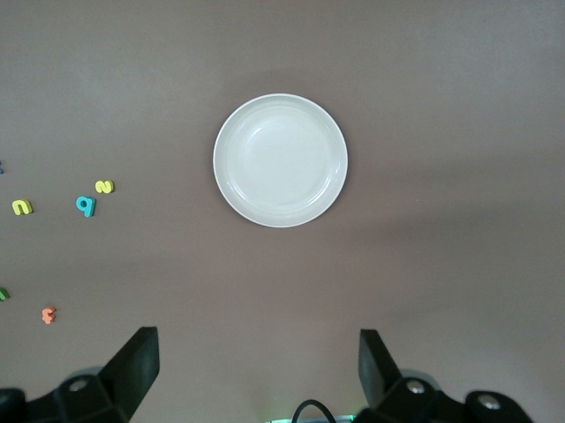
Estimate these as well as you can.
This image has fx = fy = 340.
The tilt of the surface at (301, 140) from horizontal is 2 degrees.
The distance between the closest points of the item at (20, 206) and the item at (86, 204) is 8 cm.
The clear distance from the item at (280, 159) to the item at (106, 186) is 17 cm.
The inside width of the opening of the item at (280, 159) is 19 cm.
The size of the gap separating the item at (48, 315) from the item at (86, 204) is 20 cm.
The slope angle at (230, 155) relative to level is 20 degrees.
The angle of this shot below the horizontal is 75 degrees.
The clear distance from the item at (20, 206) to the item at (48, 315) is 18 cm.
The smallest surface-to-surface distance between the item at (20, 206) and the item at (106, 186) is 12 cm.
